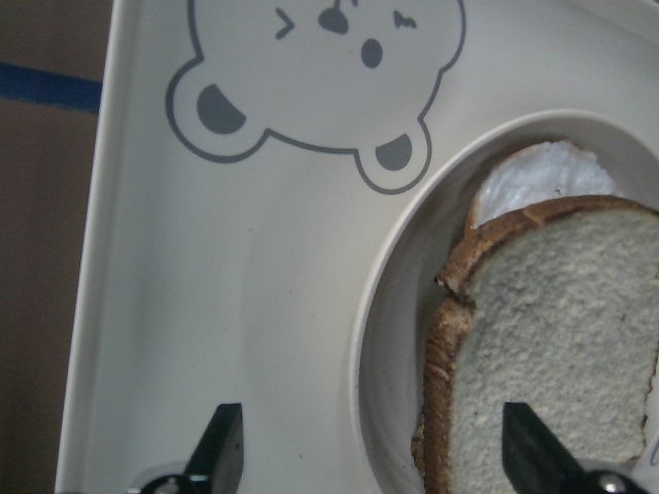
**Distance of the point at (29,265) relative to the point at (127,216)? Measure in millimetres. Use a full sentence.**
Measured point to point, the point at (127,216) and the point at (29,265) are 32 mm apart.

**Work out how far the point at (406,314) is from the camera's viewpoint. Measure in millimetres. Use a full sentence.**
The point at (406,314) appears at a camera distance of 205 mm.

**Could you estimate how far the point at (510,364) is from the camera? Measure in millimetres. Tell me briefly.**
The point at (510,364) sits 180 mm from the camera.

**How far does the point at (72,342) lie from the point of view of this shot? Measure in millimetres. Use a full sentence.**
The camera's distance to the point at (72,342) comes out to 152 mm.

**distance from the point at (510,364) to the point at (406,314)? Measure in millimetres. Use a full sentence.**
Measured point to point, the point at (510,364) and the point at (406,314) are 46 mm apart.

**How far into the scene is the point at (128,101), counting from the camera? Measure in millimetres. Use a full sentence.**
Measured from the camera, the point at (128,101) is 152 mm away.

**Is the point at (252,41) in excess of 100 mm from the lens? (Y/N)**
Y

**How far from the camera would you say the point at (127,216) is? Measure in millimetres. Use a full sentence.**
The estimated depth of the point at (127,216) from the camera is 156 mm.

